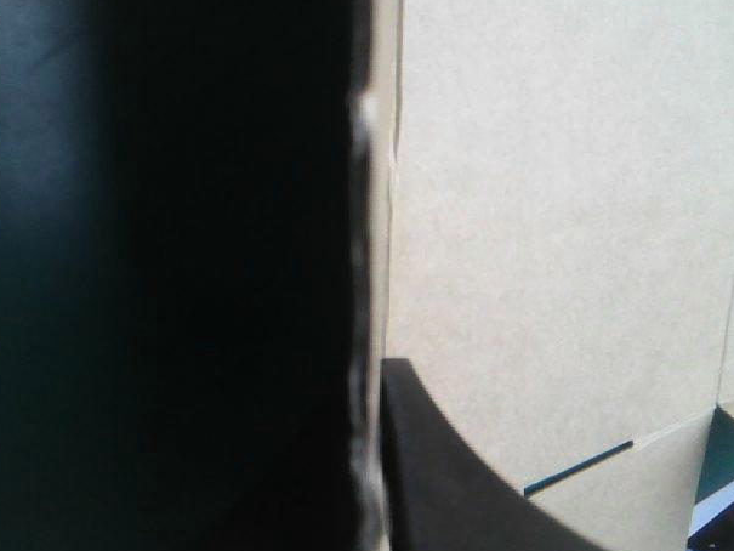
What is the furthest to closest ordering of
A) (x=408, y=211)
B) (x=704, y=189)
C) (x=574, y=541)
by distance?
(x=704, y=189) → (x=408, y=211) → (x=574, y=541)

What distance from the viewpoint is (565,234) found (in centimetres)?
17.8

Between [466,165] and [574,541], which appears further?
[466,165]

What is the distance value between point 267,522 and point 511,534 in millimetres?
26

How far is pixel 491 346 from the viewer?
0.17 m

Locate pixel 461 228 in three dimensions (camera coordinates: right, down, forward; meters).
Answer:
(0.025, -0.012, 0.156)

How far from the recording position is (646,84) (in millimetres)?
177

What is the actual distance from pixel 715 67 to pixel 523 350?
110 millimetres

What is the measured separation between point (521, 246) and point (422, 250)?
0.115 feet

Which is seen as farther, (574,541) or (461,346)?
(461,346)

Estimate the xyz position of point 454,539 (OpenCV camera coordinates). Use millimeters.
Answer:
(9, 27, 63)

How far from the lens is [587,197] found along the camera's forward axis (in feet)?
0.58

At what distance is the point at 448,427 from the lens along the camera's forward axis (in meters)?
0.09

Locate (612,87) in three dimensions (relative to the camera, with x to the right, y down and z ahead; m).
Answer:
(0.070, -0.054, 0.170)

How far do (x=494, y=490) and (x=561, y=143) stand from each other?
11.8 cm

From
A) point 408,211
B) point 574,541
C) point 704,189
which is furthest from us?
point 704,189

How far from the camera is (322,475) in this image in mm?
79

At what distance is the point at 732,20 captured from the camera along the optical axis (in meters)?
0.19

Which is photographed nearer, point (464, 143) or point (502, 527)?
point (502, 527)

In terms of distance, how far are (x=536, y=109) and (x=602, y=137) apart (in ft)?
0.09

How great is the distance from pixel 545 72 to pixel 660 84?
1.92 inches

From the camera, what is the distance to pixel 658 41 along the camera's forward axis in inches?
6.89

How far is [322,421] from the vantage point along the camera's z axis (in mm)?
92
